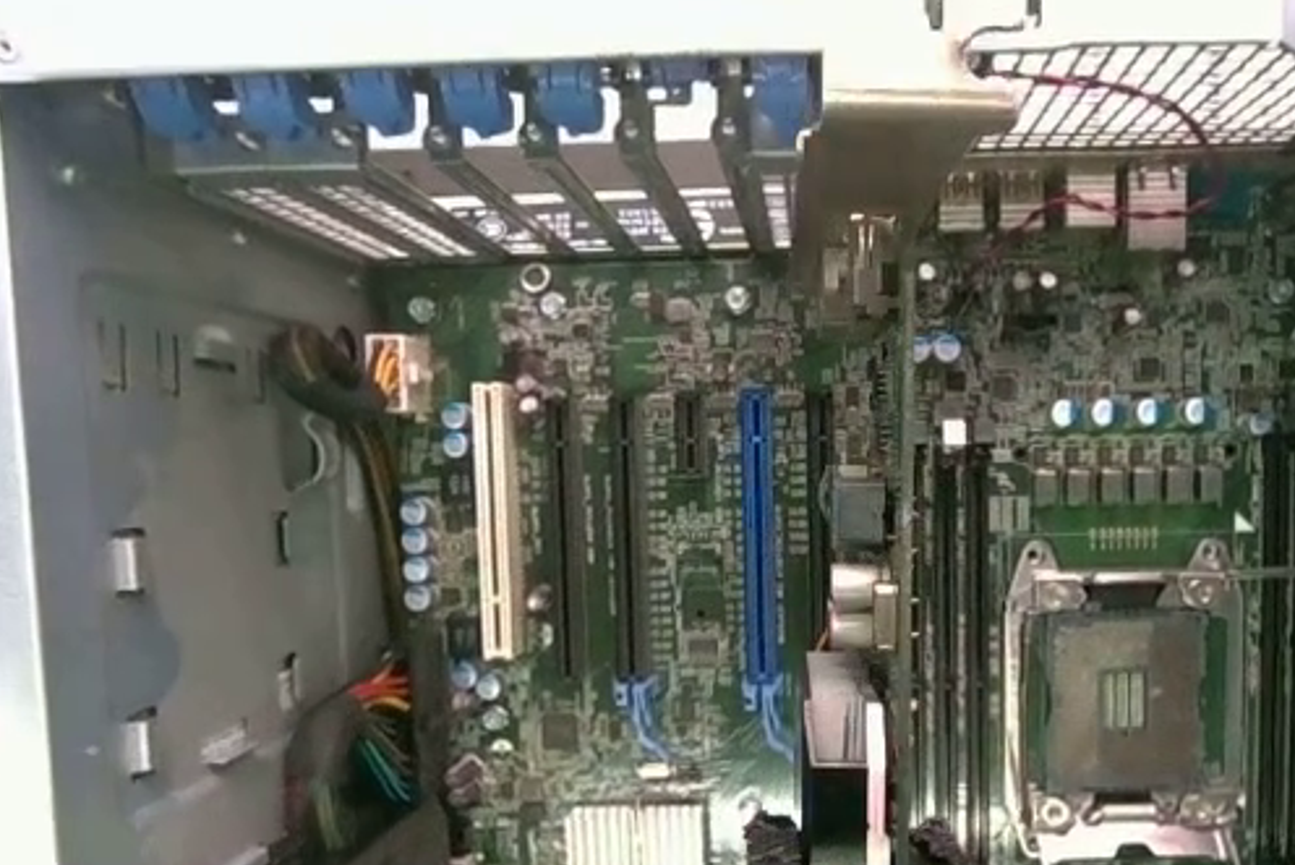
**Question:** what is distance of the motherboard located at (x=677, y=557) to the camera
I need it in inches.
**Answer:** 13.0 in

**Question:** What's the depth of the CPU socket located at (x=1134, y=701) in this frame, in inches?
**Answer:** 13.0 in

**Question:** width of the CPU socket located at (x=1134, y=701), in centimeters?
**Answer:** 7.7 cm

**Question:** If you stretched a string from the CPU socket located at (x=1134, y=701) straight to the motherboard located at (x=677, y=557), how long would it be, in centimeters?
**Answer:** 15.4 cm

